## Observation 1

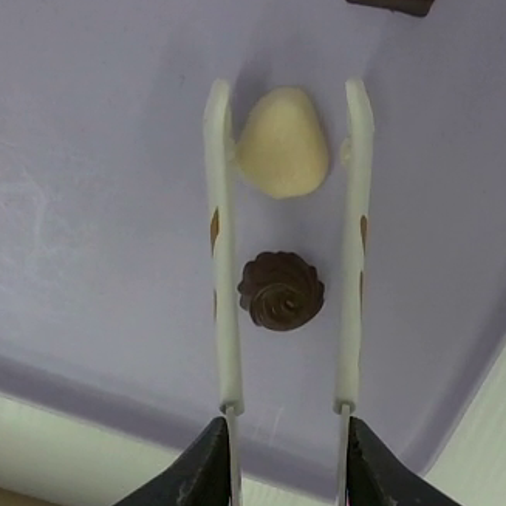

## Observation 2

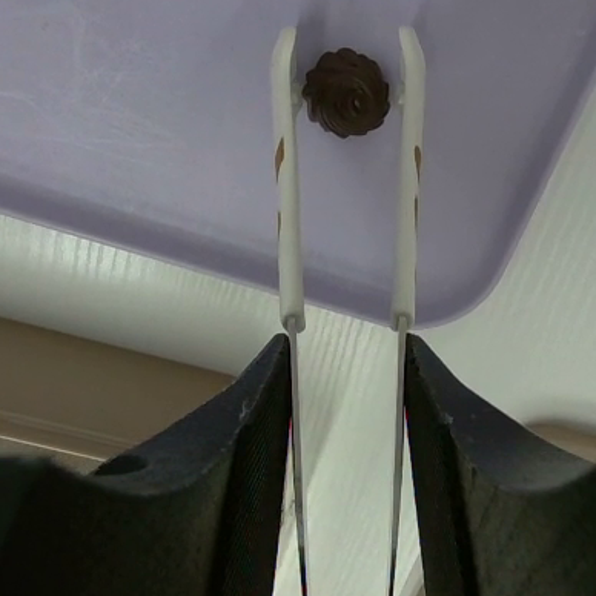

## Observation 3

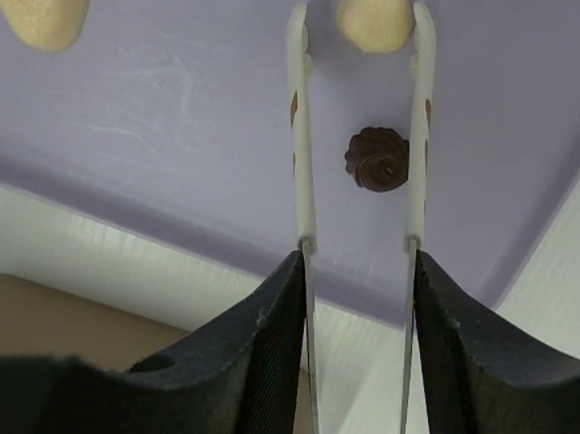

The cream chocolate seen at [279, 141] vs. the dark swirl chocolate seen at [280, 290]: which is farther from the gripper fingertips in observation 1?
cream chocolate
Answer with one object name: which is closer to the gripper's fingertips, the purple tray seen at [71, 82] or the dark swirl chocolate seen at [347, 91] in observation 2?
dark swirl chocolate
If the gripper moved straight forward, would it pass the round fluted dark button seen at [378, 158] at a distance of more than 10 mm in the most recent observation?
Yes
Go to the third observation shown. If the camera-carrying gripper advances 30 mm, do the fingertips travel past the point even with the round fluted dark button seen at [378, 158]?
No
